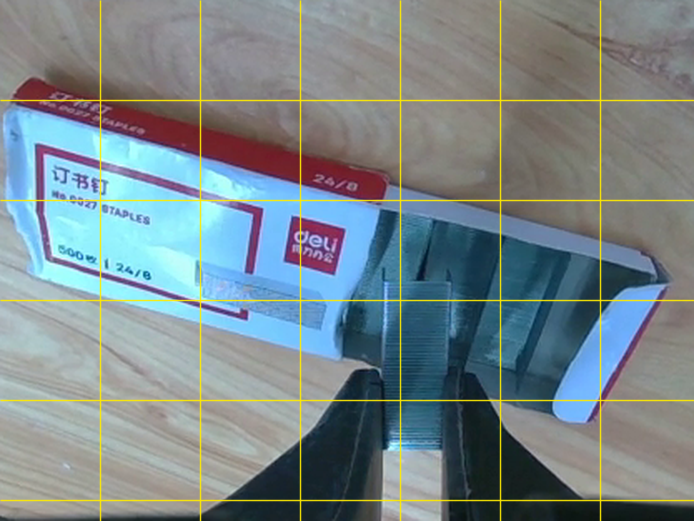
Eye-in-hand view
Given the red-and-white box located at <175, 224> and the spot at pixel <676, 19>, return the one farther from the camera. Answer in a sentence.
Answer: The farther one is the red-and-white box located at <175, 224>.
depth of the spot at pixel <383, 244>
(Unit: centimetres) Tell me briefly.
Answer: 13.3 cm or so.
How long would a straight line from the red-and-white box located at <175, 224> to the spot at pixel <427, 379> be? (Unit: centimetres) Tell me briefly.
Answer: ~5.5 cm
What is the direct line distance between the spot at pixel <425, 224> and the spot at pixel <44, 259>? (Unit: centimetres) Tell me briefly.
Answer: Estimated: 7.7 cm.
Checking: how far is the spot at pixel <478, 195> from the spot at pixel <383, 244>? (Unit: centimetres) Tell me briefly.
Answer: Straight line: 2.0 cm.
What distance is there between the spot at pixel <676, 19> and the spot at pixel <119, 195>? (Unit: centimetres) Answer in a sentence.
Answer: It comes to 10.0 cm.
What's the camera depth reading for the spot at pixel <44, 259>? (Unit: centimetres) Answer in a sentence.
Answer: Its depth is about 14.8 cm.
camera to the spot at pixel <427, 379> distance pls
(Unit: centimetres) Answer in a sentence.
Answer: It's about 13.0 cm away.
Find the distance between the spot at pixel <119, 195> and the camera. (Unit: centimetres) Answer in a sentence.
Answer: Its depth is about 13.5 cm.
